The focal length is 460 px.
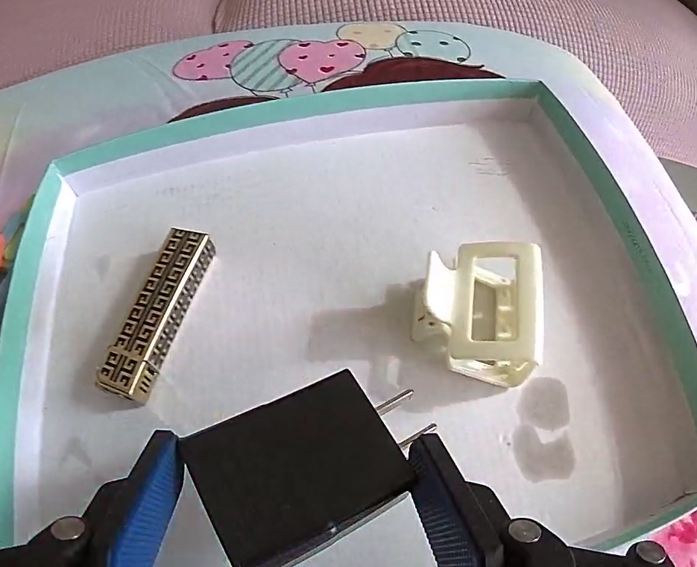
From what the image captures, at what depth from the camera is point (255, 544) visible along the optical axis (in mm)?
90

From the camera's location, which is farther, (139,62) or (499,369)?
(139,62)

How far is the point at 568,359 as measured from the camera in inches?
7.04

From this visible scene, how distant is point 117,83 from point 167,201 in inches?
6.36

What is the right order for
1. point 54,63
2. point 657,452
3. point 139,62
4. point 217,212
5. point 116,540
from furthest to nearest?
point 54,63 > point 139,62 > point 217,212 > point 657,452 > point 116,540

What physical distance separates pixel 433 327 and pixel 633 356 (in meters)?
0.098

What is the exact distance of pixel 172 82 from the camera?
298 mm

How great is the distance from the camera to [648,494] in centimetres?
14.7

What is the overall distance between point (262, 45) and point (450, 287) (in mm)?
262

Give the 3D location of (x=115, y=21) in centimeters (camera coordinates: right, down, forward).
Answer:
(-24.8, -30.2, 40.4)

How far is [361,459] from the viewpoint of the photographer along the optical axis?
0.336 ft

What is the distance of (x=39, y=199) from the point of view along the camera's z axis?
0.203 meters

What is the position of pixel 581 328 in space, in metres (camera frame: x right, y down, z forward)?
(0.104, 0.018, 0.186)

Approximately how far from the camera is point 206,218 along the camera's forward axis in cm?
22.2

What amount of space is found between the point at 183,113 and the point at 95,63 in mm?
155

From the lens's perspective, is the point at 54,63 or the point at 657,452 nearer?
the point at 657,452

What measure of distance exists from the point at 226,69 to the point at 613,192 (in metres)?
0.266

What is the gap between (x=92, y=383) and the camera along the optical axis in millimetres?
177

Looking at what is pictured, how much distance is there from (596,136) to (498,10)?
0.739ft

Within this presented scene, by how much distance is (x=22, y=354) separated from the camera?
0.553ft

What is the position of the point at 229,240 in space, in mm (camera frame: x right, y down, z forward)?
(-56, -21, 214)

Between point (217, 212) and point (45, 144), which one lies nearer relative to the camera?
point (217, 212)

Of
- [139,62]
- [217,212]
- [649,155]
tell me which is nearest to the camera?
[217,212]
